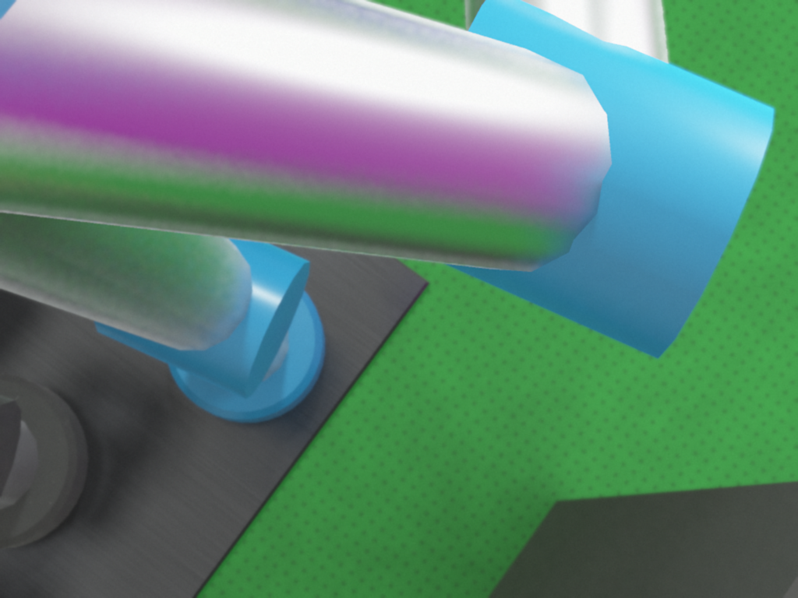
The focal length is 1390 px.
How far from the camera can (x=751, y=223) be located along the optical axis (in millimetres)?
1788

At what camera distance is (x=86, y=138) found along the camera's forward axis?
0.218 m

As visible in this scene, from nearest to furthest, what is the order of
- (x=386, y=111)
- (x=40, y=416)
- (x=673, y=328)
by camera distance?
(x=386, y=111) → (x=673, y=328) → (x=40, y=416)

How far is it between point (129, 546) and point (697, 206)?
0.554m

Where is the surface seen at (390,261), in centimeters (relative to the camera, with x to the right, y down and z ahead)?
(-0.5, -2.2, 81.7)

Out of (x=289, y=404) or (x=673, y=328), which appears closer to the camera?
(x=673, y=328)

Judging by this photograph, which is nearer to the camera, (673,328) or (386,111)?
(386,111)

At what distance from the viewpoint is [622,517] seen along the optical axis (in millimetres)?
1135

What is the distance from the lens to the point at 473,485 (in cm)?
173.7

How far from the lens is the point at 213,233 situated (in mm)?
257

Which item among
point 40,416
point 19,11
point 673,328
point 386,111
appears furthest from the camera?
point 40,416

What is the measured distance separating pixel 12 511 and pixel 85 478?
4.8 centimetres

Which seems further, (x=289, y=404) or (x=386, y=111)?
(x=289, y=404)

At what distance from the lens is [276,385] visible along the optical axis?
771 millimetres

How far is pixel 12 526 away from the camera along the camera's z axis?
0.759 m

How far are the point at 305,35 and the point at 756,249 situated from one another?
160.7 centimetres

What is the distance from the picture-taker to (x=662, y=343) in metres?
0.329

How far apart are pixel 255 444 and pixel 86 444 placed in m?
0.096

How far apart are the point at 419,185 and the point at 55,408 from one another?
1.777ft

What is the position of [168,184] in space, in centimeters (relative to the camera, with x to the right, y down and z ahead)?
(-3.9, -1.9, 23.5)

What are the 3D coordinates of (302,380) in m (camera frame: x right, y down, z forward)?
(-0.053, 0.045, 0.771)

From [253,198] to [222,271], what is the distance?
0.849ft

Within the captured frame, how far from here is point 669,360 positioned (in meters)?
1.761
